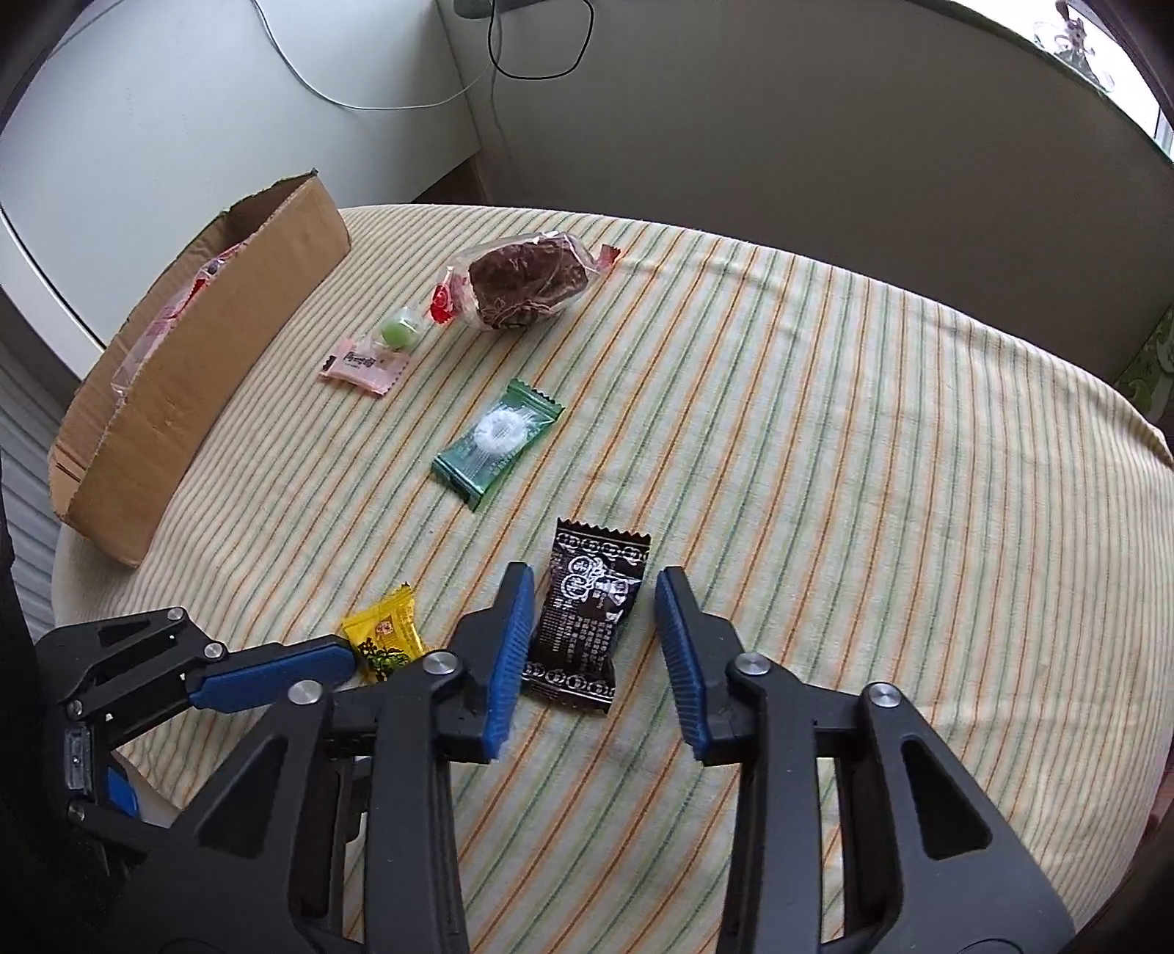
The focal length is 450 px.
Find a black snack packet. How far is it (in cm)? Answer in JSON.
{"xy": [596, 564], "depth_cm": 12.3}
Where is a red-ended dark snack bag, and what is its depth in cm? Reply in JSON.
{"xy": [519, 279], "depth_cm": 16.0}
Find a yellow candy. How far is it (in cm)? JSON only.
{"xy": [381, 634], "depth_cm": 12.3}
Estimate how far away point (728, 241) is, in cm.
19.7
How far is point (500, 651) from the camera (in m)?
0.084
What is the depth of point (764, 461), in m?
0.140
